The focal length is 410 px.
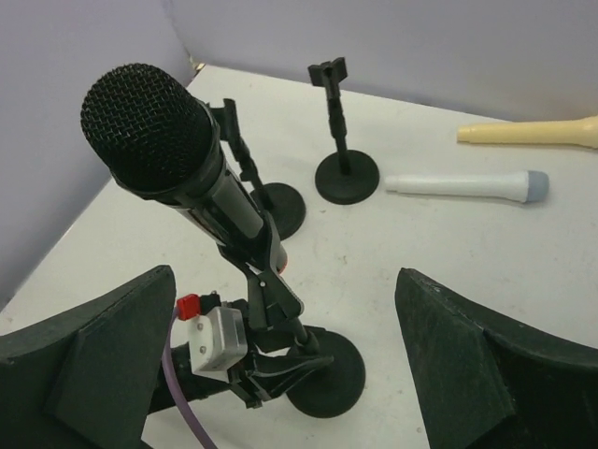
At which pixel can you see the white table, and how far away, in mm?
(496,253), 583 mm

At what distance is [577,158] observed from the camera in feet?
2.086

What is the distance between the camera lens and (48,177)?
763 millimetres

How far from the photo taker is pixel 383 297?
0.581m

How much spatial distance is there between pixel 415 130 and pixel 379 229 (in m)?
0.216

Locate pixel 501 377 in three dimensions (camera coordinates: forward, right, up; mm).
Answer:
(76, 38, -28)

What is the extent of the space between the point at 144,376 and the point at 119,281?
0.635 meters

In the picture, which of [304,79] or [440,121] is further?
[304,79]

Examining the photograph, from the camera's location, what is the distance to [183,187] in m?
0.191

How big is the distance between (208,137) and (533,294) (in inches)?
20.35

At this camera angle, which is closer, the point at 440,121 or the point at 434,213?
the point at 434,213

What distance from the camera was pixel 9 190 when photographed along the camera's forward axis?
0.708 meters

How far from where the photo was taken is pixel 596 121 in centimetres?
61.0

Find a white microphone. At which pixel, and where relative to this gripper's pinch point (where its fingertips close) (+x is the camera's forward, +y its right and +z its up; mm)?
[469,184], offset (469, 264, 78)

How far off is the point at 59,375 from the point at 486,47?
713 mm

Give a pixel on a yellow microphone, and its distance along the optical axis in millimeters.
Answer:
(544, 131), 641 millimeters

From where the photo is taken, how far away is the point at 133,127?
0.558 ft

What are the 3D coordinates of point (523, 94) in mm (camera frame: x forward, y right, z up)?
(661, 366, 212)

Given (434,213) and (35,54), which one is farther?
(35,54)

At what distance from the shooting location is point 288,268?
63.7cm
